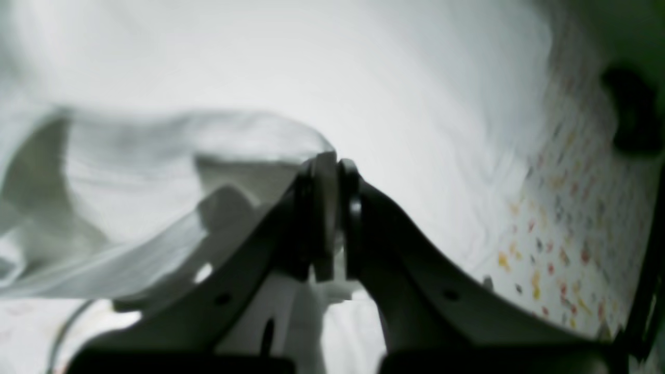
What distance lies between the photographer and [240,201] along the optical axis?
201 mm

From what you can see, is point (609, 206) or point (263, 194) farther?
point (609, 206)

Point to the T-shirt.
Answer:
[156, 156]

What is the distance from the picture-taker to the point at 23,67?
0.167 metres

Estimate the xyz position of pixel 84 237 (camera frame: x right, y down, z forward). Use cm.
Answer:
(-14.2, 2.9, 16.0)

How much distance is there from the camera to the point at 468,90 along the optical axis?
30.1 centimetres

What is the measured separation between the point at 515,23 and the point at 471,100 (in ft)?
0.496

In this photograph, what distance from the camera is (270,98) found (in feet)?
0.728

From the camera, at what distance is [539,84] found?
34.9 cm

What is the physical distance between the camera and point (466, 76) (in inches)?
11.96

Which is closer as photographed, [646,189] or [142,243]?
[142,243]

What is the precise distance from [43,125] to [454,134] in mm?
312

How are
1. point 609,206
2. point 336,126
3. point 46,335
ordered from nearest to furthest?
point 46,335, point 336,126, point 609,206

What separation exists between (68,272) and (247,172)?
0.114m

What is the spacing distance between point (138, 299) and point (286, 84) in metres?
0.178

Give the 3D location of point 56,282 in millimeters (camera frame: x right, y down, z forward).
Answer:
(-149, 51, 151)

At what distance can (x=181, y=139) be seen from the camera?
193 millimetres

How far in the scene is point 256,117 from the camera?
216 mm
